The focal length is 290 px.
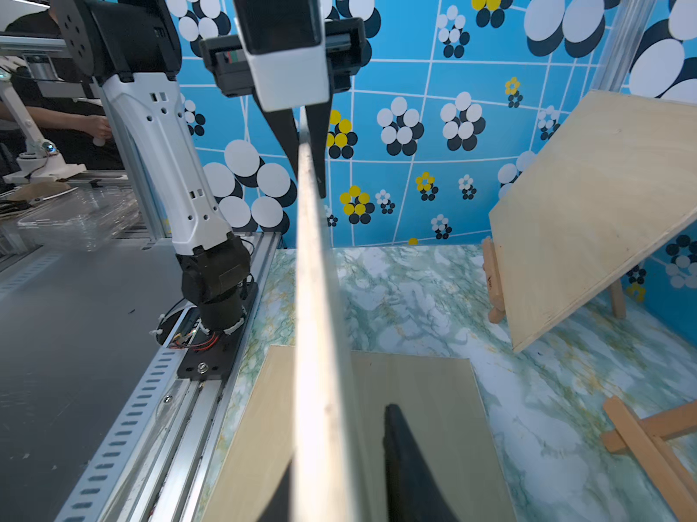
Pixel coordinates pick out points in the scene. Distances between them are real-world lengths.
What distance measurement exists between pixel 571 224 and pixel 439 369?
0.276m

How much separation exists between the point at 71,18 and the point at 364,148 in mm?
477

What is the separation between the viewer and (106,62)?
0.290 m

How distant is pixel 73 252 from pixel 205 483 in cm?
61.5

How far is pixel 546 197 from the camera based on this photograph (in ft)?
1.753

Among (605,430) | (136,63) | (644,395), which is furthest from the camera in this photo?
(644,395)

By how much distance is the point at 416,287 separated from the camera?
594mm

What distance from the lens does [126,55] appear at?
29.5 centimetres

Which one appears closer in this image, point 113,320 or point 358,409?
point 358,409

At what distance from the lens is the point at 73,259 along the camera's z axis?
623 mm

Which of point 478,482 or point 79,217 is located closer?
point 478,482

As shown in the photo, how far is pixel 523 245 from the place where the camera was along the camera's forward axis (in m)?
0.518

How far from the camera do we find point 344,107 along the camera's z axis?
60.2 centimetres

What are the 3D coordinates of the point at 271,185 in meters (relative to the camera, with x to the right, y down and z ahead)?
(-0.175, -0.165, 0.667)

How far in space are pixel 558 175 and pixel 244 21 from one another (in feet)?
2.015

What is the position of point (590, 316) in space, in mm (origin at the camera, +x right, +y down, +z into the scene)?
(448, 96, 544)

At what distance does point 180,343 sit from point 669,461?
1.929ft

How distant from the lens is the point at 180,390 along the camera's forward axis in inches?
15.04

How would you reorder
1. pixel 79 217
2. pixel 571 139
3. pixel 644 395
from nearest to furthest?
pixel 644 395, pixel 571 139, pixel 79 217

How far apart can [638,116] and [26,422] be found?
0.876 metres

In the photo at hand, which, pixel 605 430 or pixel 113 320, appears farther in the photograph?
pixel 113 320

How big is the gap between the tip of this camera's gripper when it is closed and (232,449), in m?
0.296

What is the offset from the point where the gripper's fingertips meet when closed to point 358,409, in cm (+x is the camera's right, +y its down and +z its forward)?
(1.3, 12.5, 27.3)

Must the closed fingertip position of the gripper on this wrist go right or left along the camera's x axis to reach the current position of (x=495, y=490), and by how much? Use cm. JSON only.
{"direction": "right", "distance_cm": 15.1}

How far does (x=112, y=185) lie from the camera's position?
2.774 feet

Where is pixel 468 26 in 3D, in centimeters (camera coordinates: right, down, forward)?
(22.8, -41.7, 54.6)

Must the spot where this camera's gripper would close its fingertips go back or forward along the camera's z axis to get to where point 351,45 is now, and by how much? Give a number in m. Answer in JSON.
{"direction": "forward", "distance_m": 0.095}
